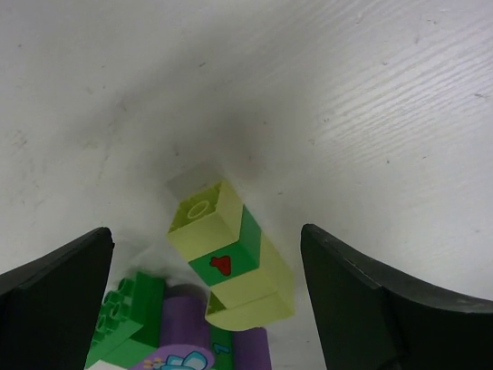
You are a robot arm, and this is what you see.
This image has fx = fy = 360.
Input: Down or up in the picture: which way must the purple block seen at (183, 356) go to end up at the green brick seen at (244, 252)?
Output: up
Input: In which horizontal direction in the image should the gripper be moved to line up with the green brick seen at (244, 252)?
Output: right
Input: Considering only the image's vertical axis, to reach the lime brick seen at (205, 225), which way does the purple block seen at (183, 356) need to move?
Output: up
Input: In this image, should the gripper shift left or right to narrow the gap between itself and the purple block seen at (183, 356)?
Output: left
